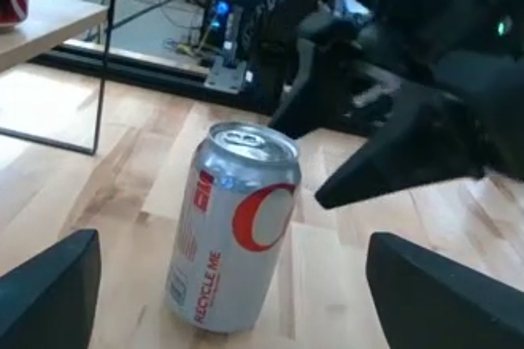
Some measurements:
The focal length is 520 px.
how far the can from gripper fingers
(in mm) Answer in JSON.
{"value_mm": 174}

